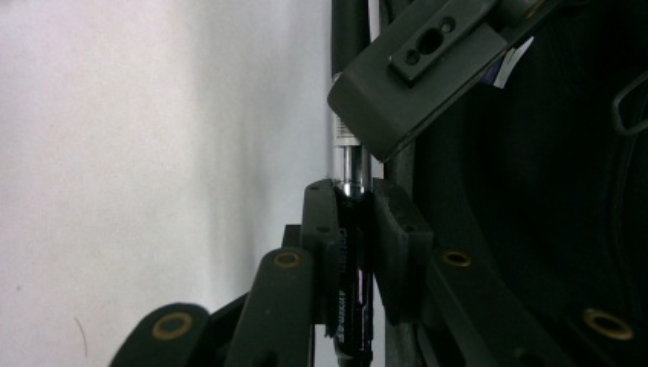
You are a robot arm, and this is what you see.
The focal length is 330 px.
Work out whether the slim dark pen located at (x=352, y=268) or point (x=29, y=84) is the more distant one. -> point (x=29, y=84)
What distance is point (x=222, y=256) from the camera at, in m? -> about 0.136m
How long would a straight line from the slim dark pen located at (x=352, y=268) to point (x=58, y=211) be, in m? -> about 0.108m
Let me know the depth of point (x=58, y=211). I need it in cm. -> about 11.8cm
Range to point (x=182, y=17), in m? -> about 0.138m
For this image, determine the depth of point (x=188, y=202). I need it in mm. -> about 133mm
